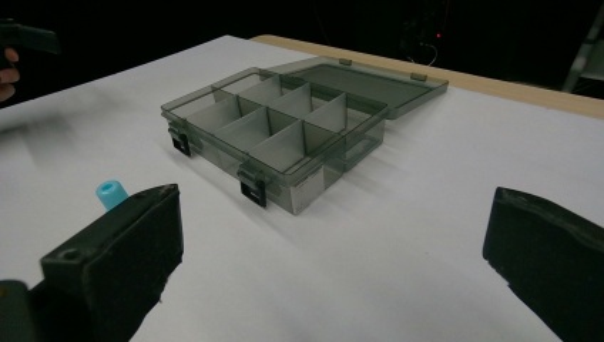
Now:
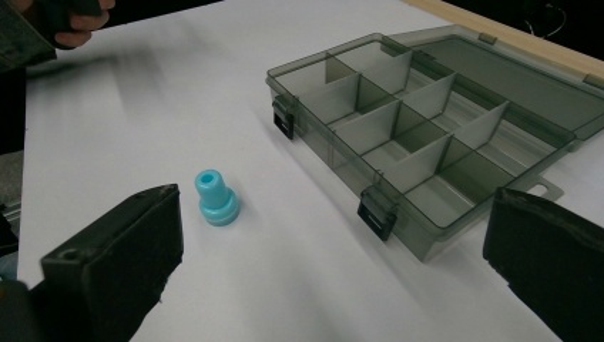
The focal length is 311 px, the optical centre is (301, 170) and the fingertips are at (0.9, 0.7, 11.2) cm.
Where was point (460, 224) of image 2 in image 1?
[303, 170]
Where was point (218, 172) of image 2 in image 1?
[117, 181]
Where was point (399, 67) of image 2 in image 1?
[270, 87]
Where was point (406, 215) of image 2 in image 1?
[268, 178]
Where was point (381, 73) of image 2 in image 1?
[253, 92]
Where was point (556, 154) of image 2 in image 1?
[372, 119]
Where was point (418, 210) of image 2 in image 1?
[271, 168]
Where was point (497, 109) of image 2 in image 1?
[337, 99]
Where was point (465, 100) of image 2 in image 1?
[322, 101]
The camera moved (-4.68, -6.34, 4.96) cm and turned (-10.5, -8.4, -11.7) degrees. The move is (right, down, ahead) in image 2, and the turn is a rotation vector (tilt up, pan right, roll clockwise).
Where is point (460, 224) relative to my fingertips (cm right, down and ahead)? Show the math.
In image 1: (303, 170)
Lens distortion: small
Corrected for the turn = (303, 170) rotated by (10.5, 8.4, 11.7) degrees = (355, 117)
Parallax in y = 117 − 224 = -107 px
Pixels from centre = 117 − 170 = -53 px
Depth = (focal length × move down − pixels from centre × move ahead) / parallax = (311 × (-6.34) − (-53) × 4.96) / (-107) = (-1971.74 − (-262.88)) / (-107) = -1708.86 / (-107) = 16.0 cm
Right of the camera = (x − centre x) × depth / focal length = (460 − 301) × 16.0 / 311 = 8.2 cm
Down from the camera = (y − centre y) × depth / focal length = (224 − 170) × 16.0 / 311 = 2.8 cm
From the fingertips = (right, down, depth) − fingertips = (8.2, 2.8, 16.0) − (0.9, 0.7, 11.2) = (7.3, 2.1, 4.8) cm
Would the fingertips close on that exact spot? no
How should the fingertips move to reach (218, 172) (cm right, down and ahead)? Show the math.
In image 1: (117, 181)
Lens distortion: small
Corrected for the turn = (117, 181) rotated by (10.5, 8.4, 11.7) degrees = (178, 94)
Parallax in y = 94 − 172 = -78 px
Pixels from centre = 94 − 170 = -76 px
Depth = (focal length × move down − pixels from centre × move ahead) / parallax = (311 × (-6.34) − (-76) × 4.96) / (-78) = (-1971.74 − (-376.96)) / (-78) = -1594.78 / (-78) = 20.4 cm
Right of the camera = (x − centre x) × depth / focal length = (218 − 301) × 20.4 / 311 = -5.4 cm
Down from the camera = (y − centre y) × depth / focal length = (172 − 170) × 20.4 / 311 = 0.1 cm
From the fingertips = (right, down, depth) − fingertips = (-5.4, 0.1, 20.4) − (0.9, 0.7, 11.2) = (-6.3, -0.6, 9.2) cm
Would the fingertips close on that exact spot? no
